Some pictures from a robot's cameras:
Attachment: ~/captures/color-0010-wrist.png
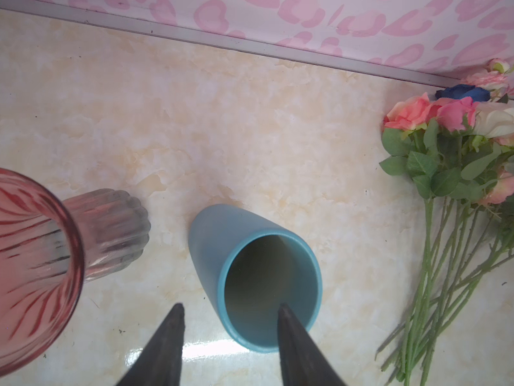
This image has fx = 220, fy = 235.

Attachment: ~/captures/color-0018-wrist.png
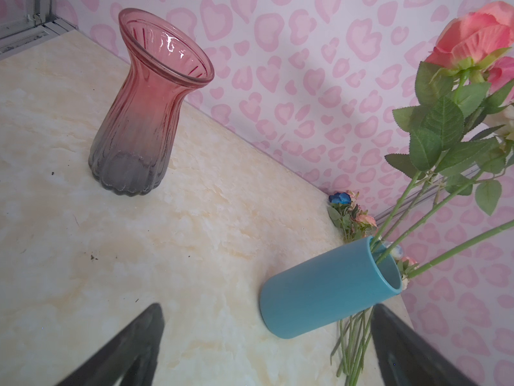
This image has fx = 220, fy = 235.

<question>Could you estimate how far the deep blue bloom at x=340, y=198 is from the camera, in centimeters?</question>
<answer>74.6</answer>
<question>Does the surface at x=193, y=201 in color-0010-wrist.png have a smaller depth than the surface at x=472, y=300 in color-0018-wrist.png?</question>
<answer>Yes.</answer>
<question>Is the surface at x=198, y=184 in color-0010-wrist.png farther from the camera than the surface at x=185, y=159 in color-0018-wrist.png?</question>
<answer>No.</answer>
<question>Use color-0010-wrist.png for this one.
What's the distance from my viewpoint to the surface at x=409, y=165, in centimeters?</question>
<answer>42.5</answer>
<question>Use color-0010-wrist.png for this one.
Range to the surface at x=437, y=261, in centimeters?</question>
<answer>47.2</answer>
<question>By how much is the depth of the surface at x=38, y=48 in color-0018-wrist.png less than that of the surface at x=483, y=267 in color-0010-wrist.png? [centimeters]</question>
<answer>8.3</answer>
